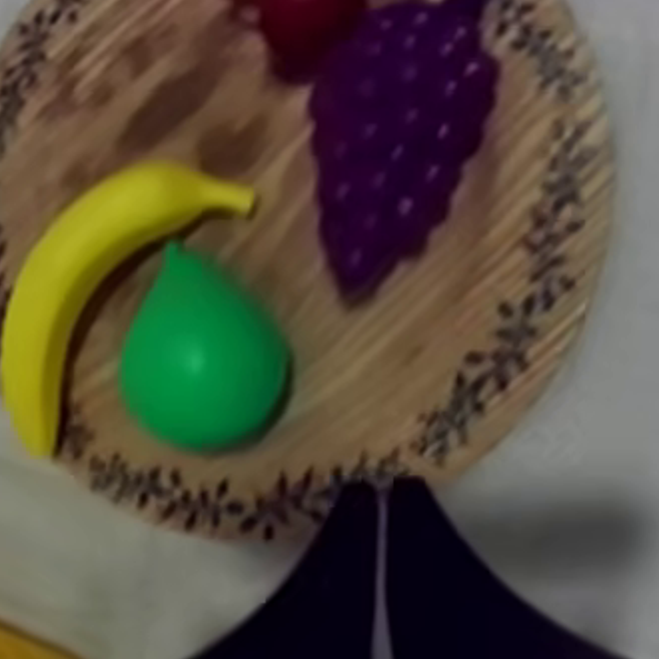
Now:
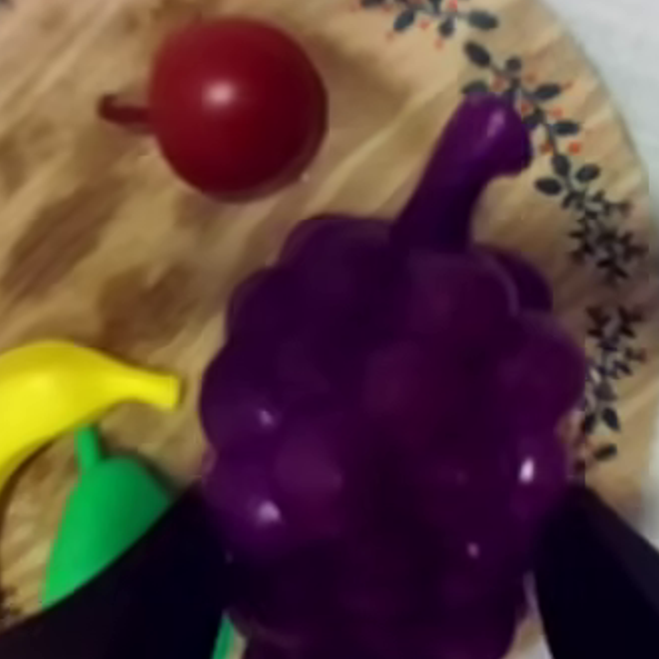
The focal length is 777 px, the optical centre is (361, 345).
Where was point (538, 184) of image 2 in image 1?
[512, 44]
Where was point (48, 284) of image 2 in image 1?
[158, 137]
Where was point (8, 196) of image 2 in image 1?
[135, 78]
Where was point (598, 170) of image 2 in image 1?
[550, 32]
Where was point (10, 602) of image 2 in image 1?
[76, 419]
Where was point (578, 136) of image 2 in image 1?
[535, 12]
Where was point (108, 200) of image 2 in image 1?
[213, 76]
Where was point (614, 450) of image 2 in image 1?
[583, 227]
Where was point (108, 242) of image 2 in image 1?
[209, 104]
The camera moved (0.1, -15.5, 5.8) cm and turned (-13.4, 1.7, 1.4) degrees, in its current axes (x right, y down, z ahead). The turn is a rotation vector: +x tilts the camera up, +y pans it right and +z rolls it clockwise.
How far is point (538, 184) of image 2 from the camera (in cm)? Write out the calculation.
In image 1: (512, 44)
Lens distortion: too large to triangulate
Estimated depth ≈ 22.0 cm
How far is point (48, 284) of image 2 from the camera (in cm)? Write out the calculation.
In image 1: (158, 137)
Lens distortion: too large to triangulate
Estimated depth ≈ 26.2 cm
